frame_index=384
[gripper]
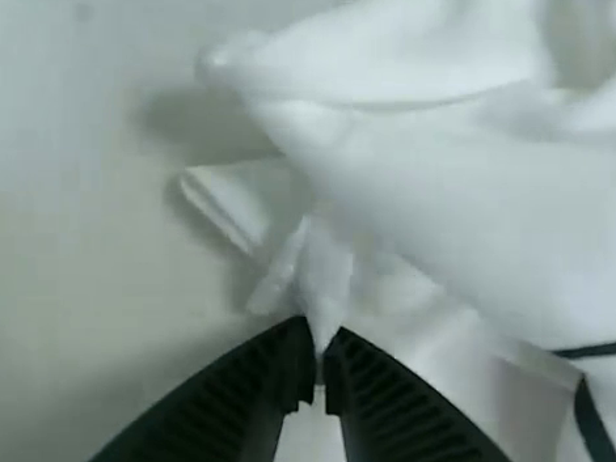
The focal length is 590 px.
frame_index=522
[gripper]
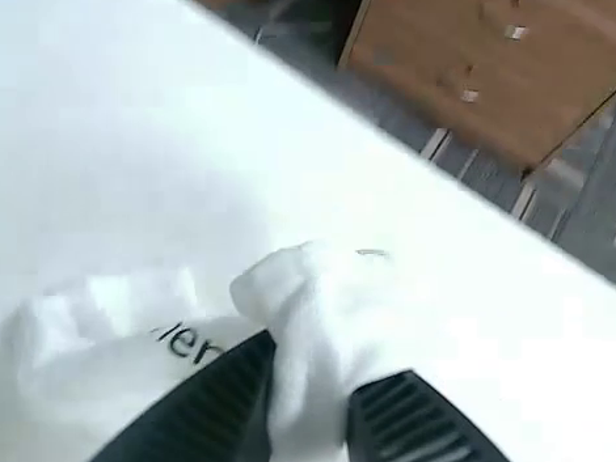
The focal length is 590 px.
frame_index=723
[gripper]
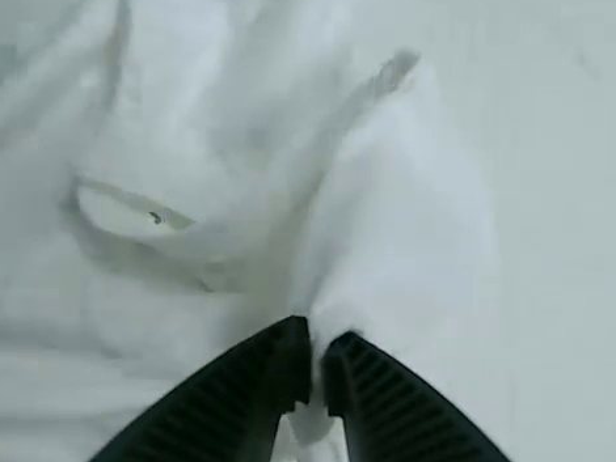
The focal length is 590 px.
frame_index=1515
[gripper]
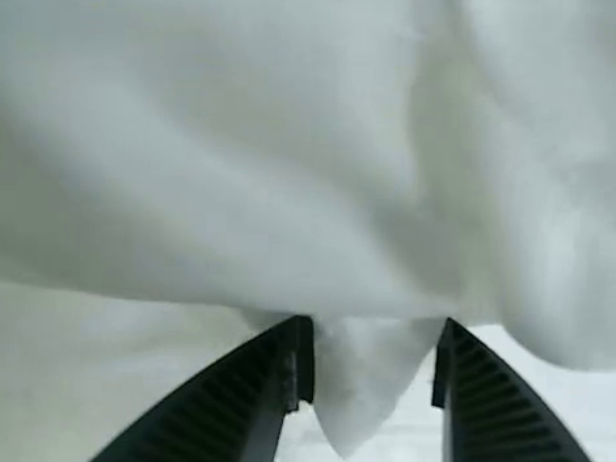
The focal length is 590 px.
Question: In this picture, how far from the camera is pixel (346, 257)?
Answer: Approximately 0.122 m.

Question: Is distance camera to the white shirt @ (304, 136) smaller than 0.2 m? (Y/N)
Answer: Y

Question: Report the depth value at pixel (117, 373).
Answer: It's 0.145 m away.

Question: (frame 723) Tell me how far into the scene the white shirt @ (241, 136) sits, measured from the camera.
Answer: About 0.170 m.

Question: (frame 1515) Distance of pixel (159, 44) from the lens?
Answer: Around 0.107 m.

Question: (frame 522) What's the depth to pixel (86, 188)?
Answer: I'd estimate 0.330 m.

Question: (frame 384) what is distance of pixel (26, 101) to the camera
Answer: 0.131 m or so.

